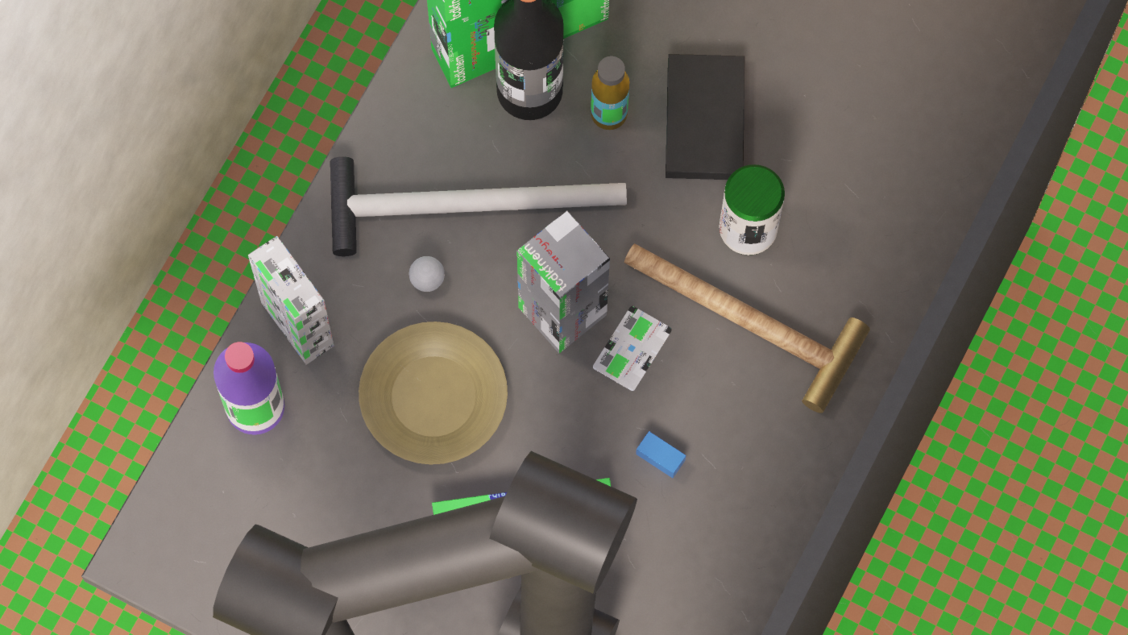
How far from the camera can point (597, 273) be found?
3.373m

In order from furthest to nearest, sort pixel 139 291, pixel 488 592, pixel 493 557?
pixel 139 291 → pixel 488 592 → pixel 493 557

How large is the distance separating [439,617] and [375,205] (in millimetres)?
473

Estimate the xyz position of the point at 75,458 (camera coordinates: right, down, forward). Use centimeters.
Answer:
(-67.2, 19.4, 435.5)

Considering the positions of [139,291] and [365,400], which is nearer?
[365,400]

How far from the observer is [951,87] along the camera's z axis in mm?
3633

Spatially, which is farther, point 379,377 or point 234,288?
point 234,288

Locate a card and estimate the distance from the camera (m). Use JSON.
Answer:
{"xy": [632, 348], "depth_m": 3.535}

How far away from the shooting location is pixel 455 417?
3.506 meters

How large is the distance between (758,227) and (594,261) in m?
0.222

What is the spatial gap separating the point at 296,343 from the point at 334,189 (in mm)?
195

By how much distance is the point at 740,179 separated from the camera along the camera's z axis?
11.377 feet

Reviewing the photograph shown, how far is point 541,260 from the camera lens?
3356 millimetres

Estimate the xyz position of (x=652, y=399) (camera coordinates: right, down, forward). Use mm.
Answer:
(98, 91, 3518)

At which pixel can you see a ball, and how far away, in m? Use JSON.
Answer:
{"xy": [426, 274], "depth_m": 3.520}

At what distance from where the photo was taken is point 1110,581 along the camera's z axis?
430.9 centimetres

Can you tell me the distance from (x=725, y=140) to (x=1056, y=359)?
99.3 cm

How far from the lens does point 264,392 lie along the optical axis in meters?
3.380

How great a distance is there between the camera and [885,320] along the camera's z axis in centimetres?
354.7
